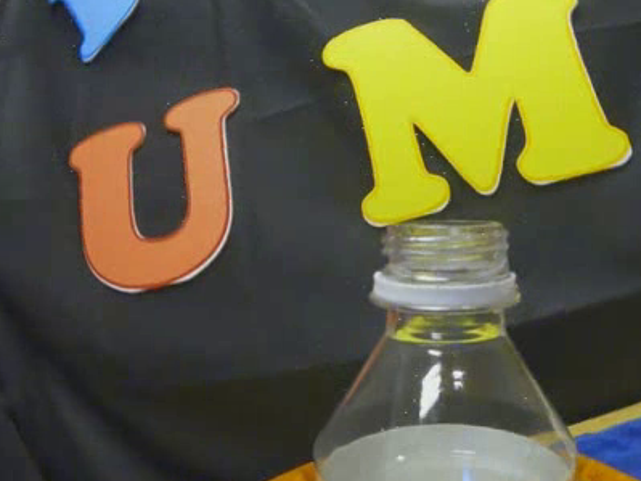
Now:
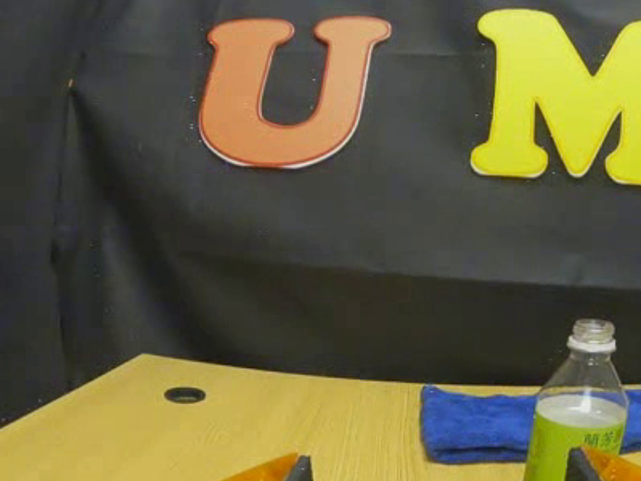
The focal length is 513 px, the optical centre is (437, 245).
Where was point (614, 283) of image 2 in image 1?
[576, 303]
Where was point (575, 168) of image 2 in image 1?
[484, 184]
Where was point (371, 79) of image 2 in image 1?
[233, 157]
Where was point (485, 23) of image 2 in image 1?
[331, 53]
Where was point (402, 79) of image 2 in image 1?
[265, 146]
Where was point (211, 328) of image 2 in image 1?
[174, 458]
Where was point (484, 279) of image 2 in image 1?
hidden
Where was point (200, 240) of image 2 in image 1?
[129, 372]
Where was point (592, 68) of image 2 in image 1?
[464, 63]
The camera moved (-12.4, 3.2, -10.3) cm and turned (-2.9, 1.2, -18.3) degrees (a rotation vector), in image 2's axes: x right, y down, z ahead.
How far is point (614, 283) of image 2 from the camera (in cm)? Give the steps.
Match in image 1: (576, 303)
Lens distortion: too large to triangulate
Estimated depth ≈ 69.1 cm
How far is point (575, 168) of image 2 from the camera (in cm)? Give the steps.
Match in image 1: (484, 184)
Lens distortion: too large to triangulate
Estimated depth ≈ 69.4 cm
